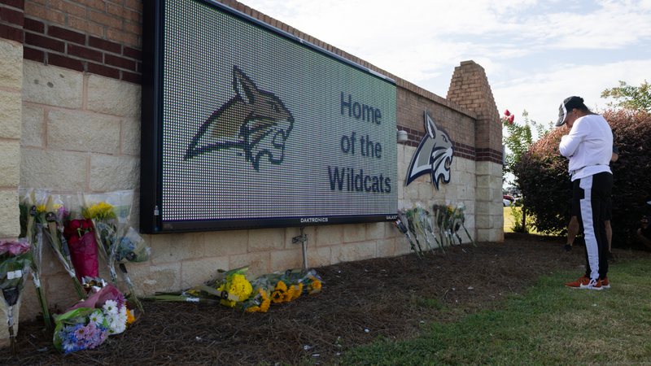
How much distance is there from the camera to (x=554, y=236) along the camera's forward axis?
11078mm

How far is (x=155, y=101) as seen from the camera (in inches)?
136

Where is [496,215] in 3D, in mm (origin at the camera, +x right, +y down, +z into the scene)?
(3570, 670, 9898)

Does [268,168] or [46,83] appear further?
[268,168]

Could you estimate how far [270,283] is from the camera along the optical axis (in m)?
4.03

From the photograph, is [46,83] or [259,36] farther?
[259,36]

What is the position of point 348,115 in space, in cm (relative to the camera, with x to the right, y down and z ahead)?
(28, -80, 568)

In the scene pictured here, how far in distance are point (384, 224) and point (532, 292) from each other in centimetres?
229

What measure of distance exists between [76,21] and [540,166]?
934 cm

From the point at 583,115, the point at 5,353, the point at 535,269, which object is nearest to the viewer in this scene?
the point at 5,353

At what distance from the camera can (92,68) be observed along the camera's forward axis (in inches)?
131

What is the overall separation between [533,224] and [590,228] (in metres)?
6.91

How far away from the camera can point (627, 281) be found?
17.6 feet

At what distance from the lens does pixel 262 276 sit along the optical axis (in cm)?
421

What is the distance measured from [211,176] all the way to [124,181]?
0.65 metres

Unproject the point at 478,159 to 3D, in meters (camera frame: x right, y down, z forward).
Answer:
(3.15, -0.49, 9.76)

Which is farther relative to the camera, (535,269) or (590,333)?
(535,269)

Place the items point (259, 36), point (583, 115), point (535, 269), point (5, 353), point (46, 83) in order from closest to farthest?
1. point (5, 353)
2. point (46, 83)
3. point (259, 36)
4. point (583, 115)
5. point (535, 269)

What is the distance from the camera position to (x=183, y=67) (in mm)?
3629

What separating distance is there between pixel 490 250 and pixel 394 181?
110 inches

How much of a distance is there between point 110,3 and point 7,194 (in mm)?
1656

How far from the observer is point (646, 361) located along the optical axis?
2818 mm

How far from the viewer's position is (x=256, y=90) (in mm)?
4289
